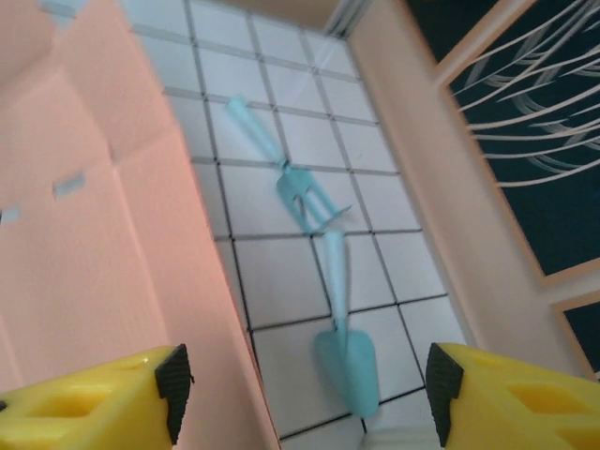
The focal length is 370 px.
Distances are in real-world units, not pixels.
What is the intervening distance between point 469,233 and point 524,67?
8.86 inches

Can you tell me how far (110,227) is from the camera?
0.438 ft

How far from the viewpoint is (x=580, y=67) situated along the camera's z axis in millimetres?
412

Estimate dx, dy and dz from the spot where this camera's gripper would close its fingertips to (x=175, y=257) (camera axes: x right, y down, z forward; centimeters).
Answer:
(-4.2, -2.5, 2.5)

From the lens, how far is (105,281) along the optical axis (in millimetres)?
135

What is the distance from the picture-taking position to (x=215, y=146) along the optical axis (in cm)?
44.4

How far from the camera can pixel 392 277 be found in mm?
483

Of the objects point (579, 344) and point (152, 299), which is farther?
point (579, 344)

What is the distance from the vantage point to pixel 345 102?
24.09 inches

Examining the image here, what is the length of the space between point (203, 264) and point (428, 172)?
0.536 m

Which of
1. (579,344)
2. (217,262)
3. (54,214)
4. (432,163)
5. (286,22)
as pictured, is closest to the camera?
(217,262)

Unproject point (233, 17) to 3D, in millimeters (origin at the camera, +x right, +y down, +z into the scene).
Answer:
(-103, -332, 576)

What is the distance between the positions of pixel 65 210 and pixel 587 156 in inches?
19.46

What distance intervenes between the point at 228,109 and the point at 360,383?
1.190 feet

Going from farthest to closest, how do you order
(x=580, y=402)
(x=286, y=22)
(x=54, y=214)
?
1. (x=286, y=22)
2. (x=54, y=214)
3. (x=580, y=402)

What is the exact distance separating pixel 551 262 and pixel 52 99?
1.652ft

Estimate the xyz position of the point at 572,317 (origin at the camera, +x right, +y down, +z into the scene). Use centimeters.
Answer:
(31.3, 10.2, 42.1)

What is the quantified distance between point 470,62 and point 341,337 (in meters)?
0.427

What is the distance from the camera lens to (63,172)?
0.144 meters

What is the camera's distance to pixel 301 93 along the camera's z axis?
56.9 cm

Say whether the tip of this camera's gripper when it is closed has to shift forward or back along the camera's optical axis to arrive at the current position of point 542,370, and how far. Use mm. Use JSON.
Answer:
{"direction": "back", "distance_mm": 20}

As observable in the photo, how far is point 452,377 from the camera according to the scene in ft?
0.246

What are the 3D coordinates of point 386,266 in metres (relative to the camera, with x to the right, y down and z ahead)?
(0.114, 0.050, 0.487)

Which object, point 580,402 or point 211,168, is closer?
point 580,402

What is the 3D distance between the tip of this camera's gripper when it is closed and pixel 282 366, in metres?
0.287

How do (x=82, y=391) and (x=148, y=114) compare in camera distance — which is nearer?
(x=82, y=391)

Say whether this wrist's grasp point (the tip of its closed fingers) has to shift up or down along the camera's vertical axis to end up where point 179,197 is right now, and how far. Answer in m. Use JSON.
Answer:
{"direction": "up", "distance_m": 0.044}
